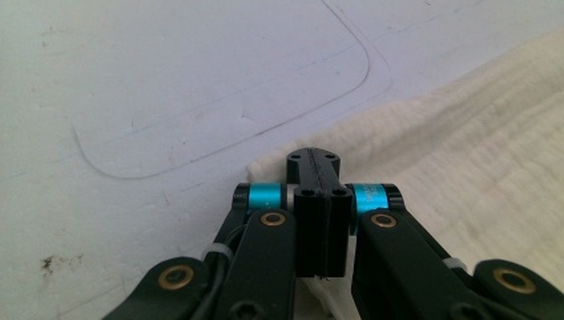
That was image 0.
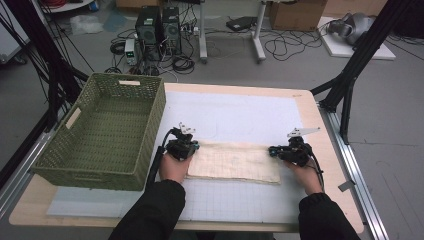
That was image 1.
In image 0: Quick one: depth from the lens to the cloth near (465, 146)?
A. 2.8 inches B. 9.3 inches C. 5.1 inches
C
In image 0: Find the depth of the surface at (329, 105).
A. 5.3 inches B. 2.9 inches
A
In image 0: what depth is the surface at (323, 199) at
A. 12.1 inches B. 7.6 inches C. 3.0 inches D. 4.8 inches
C
